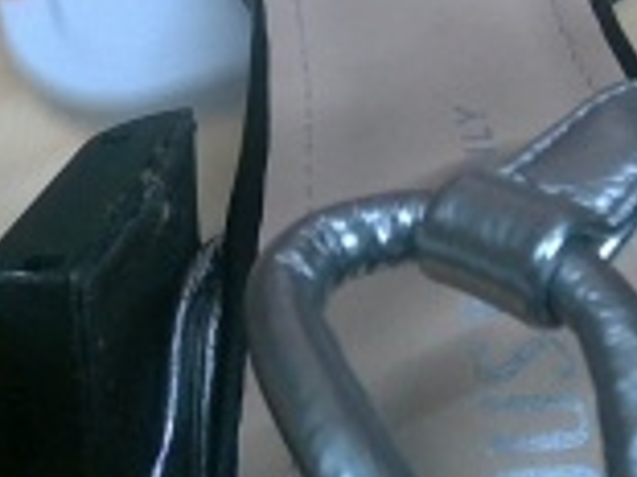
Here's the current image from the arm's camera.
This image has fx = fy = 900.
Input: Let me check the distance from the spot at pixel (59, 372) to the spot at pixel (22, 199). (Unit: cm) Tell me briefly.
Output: Looks like 9.2 cm.
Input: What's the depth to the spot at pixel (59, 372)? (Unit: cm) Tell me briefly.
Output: I'd estimate 7.3 cm.
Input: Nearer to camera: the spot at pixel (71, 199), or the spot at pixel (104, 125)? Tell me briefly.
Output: Looks like the spot at pixel (71, 199).
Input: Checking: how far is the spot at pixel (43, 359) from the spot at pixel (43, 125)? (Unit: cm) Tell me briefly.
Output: Close to 9.9 cm.
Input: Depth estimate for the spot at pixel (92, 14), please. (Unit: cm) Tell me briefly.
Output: Estimated at 16.0 cm.
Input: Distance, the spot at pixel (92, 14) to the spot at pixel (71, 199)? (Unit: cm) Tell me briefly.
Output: Somewhere around 8.8 cm.
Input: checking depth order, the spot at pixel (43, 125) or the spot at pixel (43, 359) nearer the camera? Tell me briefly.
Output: It looks like the spot at pixel (43, 359) is nearer.
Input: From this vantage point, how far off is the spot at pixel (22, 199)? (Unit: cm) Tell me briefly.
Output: It's 15.8 cm away.
